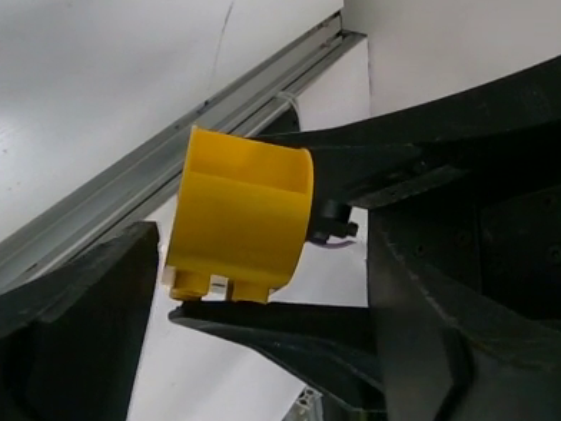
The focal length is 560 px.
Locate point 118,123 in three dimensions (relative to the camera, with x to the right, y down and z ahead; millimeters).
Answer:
(-138, -74, 474)

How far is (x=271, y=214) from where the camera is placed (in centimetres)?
13.9

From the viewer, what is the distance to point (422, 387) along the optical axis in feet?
0.291

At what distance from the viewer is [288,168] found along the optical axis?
14.6cm

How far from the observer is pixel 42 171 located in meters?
0.427

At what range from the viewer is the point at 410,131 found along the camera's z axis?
0.542 ft

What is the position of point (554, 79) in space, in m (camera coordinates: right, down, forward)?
(0.076, -0.036, 0.152)

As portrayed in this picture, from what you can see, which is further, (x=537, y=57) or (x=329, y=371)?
(x=537, y=57)

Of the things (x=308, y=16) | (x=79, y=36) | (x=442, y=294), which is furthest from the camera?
(x=308, y=16)

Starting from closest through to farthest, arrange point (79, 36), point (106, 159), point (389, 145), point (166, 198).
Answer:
point (389, 145)
point (79, 36)
point (106, 159)
point (166, 198)

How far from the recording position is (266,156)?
14.8 centimetres

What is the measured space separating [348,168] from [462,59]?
2.047 feet

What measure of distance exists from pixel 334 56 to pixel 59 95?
0.421m

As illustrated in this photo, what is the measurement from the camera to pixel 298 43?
68.3cm

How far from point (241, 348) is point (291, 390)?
0.208 meters

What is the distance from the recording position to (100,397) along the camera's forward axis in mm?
107

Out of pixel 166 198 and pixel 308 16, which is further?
pixel 308 16

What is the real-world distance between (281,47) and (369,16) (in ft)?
0.654

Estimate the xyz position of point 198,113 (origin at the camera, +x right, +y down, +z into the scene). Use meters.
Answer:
(-0.083, -0.097, 0.560)

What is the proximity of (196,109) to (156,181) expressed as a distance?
3.23 inches

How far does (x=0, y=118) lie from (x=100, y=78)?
89 millimetres

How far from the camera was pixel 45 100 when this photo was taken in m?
0.410

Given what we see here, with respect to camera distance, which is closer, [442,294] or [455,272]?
[442,294]
